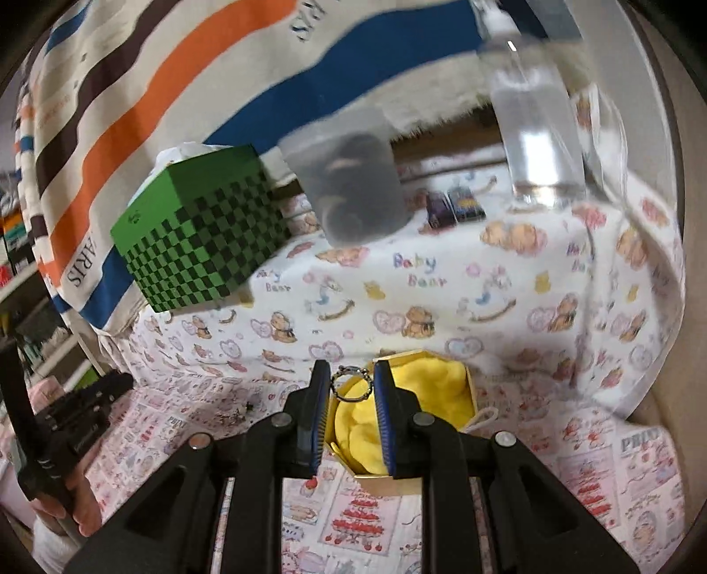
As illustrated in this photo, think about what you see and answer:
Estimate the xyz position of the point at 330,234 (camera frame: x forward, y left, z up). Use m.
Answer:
(0.223, 0.018, 0.054)

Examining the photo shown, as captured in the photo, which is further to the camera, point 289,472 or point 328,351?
point 328,351

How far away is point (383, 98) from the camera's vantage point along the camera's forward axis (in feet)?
0.630

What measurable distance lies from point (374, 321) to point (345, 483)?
5.53 inches

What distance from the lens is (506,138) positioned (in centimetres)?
16.6

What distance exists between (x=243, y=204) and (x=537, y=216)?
26.5 centimetres

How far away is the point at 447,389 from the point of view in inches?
7.73

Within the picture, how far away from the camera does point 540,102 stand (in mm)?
128

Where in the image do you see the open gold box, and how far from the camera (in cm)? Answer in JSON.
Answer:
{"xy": [460, 389], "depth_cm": 18.8}

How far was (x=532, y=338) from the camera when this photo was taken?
0.616ft

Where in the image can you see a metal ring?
(352, 383)

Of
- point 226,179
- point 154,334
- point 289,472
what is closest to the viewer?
point 289,472

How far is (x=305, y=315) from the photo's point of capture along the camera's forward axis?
0.245m

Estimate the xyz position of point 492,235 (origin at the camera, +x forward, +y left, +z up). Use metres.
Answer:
(0.161, -0.094, 0.042)

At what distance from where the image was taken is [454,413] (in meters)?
0.179

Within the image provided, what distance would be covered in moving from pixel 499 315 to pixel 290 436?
0.173 metres

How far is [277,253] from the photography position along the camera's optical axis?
280 millimetres

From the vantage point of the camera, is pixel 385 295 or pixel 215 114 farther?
pixel 215 114

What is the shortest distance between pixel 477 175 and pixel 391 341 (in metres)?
0.186
